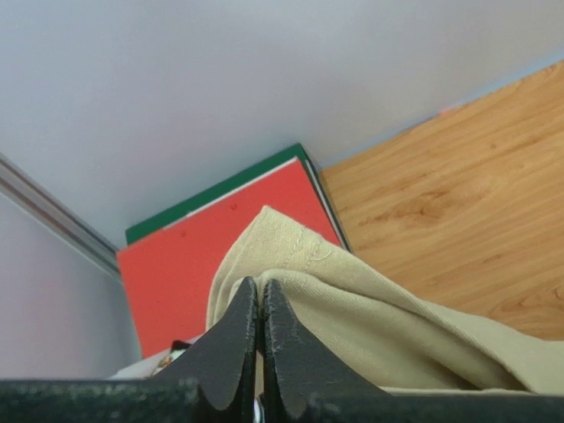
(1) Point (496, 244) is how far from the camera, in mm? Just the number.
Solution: 643
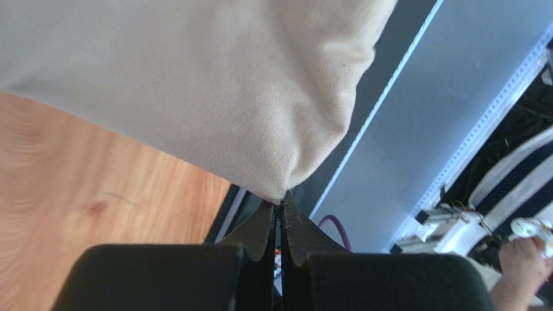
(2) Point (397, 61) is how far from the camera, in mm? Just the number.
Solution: 323
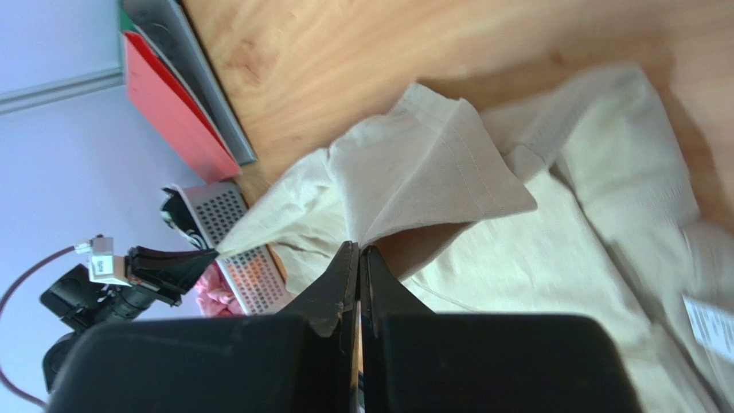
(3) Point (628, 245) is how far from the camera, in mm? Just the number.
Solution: 205
